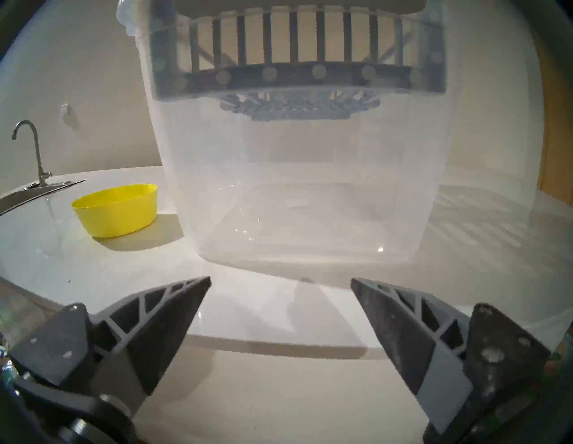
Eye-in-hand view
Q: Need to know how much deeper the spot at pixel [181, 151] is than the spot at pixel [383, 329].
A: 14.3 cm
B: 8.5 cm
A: B
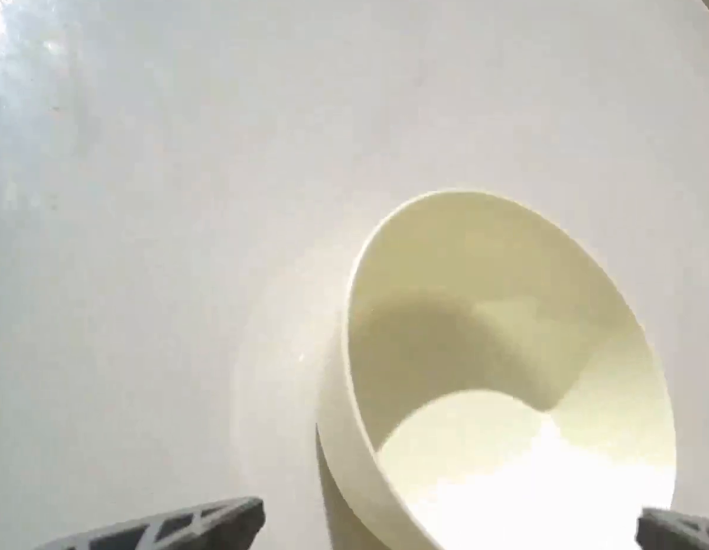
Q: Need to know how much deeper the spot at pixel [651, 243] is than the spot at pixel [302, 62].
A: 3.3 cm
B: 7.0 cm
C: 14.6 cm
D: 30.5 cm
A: B
